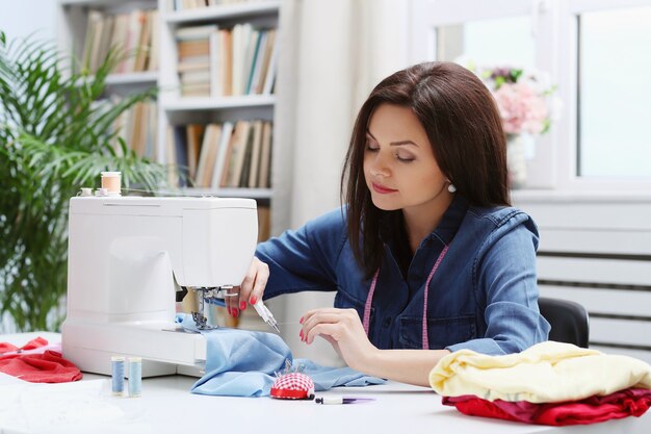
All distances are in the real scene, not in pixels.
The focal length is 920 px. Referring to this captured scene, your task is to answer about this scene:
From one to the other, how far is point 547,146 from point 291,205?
1.02 metres

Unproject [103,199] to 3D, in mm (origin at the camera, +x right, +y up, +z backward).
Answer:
(-406, 32, -1689)

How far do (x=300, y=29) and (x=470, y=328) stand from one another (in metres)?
2.14

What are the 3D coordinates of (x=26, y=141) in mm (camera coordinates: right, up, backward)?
(-1010, 256, -3123)

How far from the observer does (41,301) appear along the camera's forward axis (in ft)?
11.2

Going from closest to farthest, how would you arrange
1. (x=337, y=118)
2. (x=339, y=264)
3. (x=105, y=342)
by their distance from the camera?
(x=105, y=342) < (x=339, y=264) < (x=337, y=118)

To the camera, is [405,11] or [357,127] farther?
[405,11]

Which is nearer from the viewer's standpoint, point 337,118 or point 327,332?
point 327,332

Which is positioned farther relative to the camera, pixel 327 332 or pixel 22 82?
pixel 22 82

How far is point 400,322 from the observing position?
1.81 m

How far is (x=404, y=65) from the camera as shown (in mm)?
3559

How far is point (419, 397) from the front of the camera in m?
1.46

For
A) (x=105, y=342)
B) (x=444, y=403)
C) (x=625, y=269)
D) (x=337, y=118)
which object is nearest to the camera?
(x=444, y=403)

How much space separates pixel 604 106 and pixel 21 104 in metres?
2.07

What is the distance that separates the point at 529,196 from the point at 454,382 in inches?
72.9

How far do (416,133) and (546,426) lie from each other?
67 centimetres

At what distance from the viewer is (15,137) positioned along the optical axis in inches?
130

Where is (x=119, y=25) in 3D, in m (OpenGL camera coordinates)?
(-0.97, 0.90, -4.34)

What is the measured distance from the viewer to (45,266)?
339 cm

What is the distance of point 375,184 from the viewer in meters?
1.75

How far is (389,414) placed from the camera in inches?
51.3

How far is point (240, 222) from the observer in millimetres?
1566

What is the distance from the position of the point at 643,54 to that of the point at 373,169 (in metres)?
1.76
